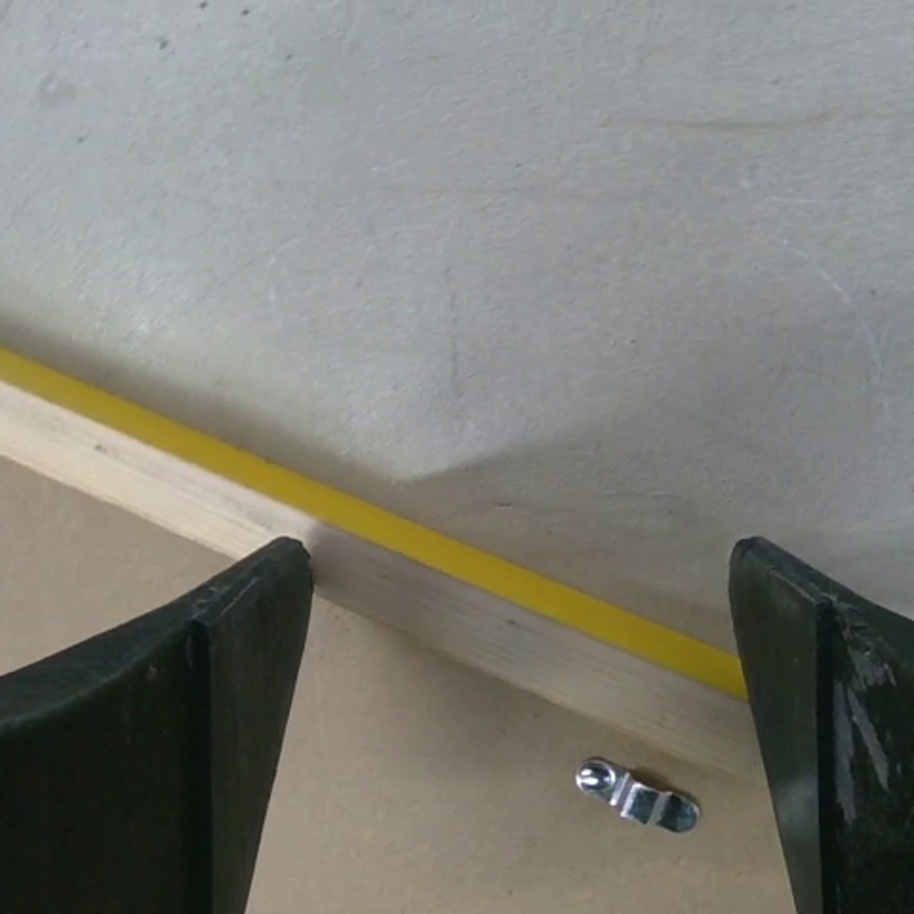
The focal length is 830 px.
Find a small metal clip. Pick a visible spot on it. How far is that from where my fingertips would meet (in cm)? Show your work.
Where the fingertips would meet: pixel (520, 555), depth ≈ 15.0 cm
Small metal clip: pixel (663, 808), depth ≈ 15.6 cm
Ahead = object depth − fingertip depth = 15.6 − 15.0 = 0.6 cm
Right of the fingertips ≈ 2.7 cm
Down from the fingertips ≈ 4.9 cm
Distance = √(ahead² + right² + down²) = √(0.6² + 2.7² + 4.9²) = 5.6 cm
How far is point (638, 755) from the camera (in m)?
0.16
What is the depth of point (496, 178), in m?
0.16
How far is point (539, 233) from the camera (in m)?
0.16
